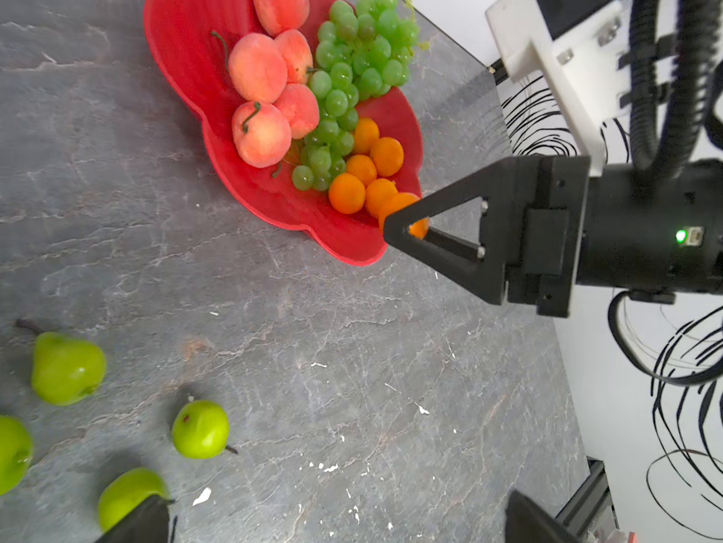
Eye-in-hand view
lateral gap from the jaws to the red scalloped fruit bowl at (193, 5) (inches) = left 3.8
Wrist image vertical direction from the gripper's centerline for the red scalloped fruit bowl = up
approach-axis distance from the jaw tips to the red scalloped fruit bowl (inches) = 9.4
